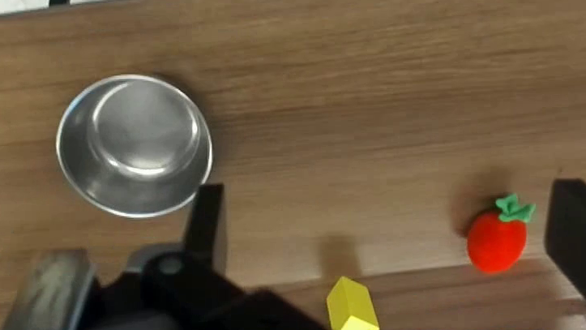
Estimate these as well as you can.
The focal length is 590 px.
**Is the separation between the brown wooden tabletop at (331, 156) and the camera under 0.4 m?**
No.

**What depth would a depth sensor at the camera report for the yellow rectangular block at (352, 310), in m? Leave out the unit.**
0.526

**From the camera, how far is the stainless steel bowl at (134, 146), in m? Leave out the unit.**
0.510

